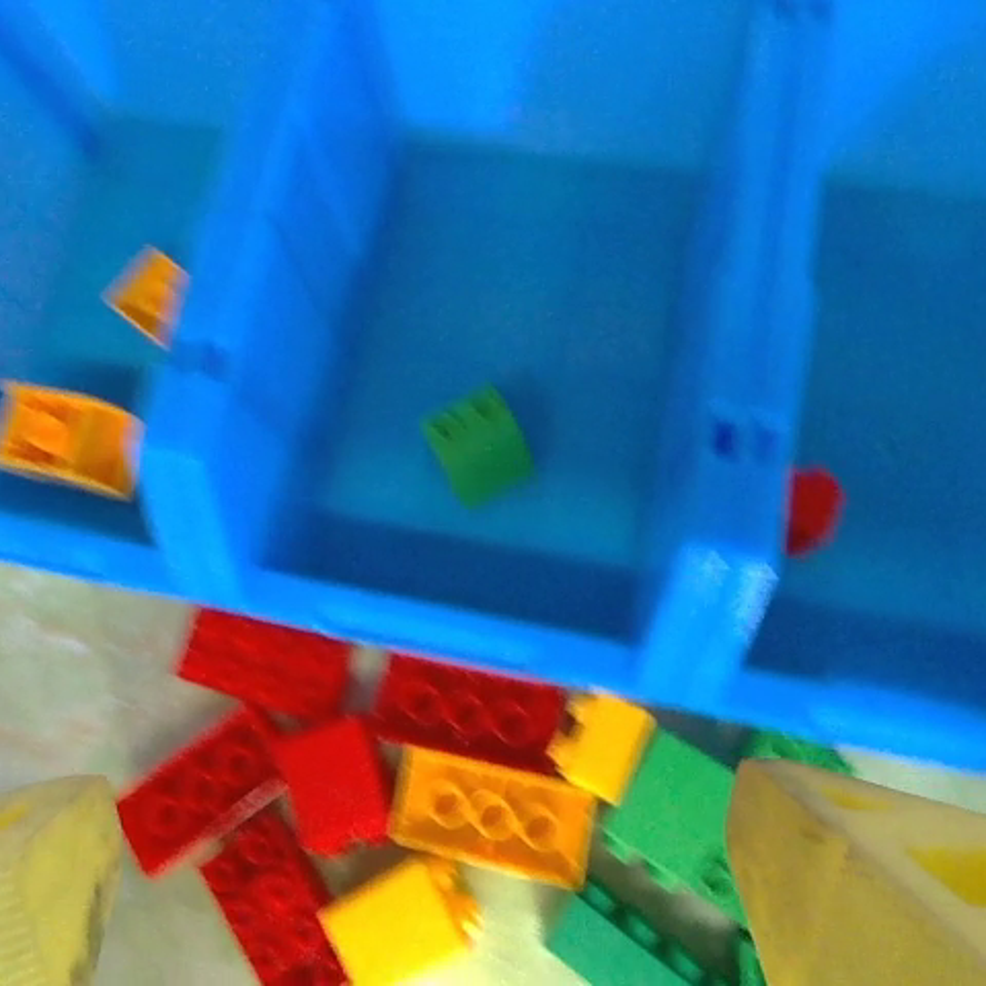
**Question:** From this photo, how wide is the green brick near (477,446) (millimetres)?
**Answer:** 33 mm

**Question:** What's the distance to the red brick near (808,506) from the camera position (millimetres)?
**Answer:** 272 mm

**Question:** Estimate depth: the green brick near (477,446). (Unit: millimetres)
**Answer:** 297 mm

